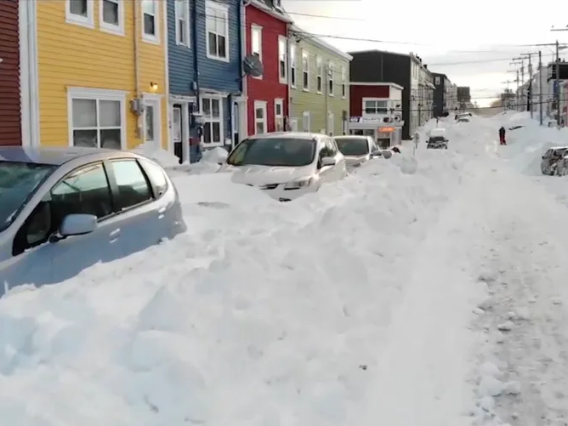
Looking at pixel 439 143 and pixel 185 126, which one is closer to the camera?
pixel 185 126

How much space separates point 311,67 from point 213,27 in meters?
12.2

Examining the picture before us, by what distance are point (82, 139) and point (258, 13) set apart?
41.3 ft

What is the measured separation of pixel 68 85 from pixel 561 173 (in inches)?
671

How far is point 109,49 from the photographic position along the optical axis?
16.6 m

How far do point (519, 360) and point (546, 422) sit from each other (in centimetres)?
101

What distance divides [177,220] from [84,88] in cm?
980

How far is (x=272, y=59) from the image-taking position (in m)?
28.4

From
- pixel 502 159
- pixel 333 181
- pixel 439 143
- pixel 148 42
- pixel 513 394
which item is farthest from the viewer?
pixel 439 143

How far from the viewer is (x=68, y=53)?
15.0m

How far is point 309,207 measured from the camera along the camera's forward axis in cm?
1020

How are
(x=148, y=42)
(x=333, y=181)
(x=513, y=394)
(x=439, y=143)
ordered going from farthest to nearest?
(x=439, y=143), (x=148, y=42), (x=333, y=181), (x=513, y=394)

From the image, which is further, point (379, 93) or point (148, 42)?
point (379, 93)

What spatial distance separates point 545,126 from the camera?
75899mm

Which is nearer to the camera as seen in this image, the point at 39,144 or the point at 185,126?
the point at 39,144

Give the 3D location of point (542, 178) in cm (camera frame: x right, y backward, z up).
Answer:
(818, -2230, 110)

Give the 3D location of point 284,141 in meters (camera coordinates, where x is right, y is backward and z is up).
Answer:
(0.01, -13.20, 1.33)

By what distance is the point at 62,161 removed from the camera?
549cm

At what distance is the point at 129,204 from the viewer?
6.02m

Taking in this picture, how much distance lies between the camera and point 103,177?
5.78 meters

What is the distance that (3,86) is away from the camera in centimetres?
1332

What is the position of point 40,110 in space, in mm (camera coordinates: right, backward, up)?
(-4888, -14205, 2064)

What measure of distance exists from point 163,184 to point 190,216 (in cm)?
184
